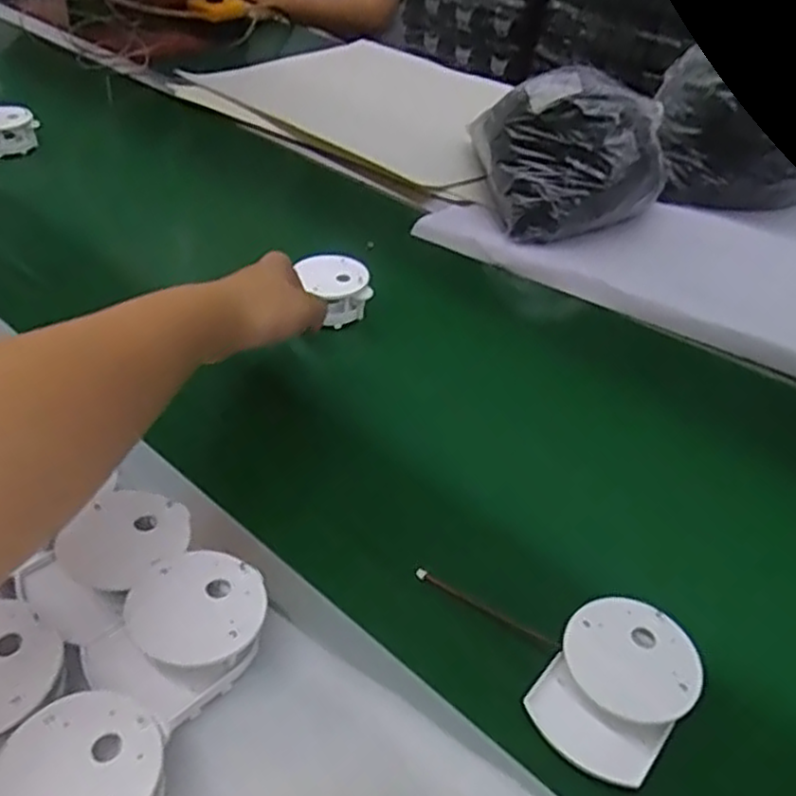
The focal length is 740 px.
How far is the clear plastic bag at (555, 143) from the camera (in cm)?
75.8
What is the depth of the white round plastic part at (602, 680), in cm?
35.8
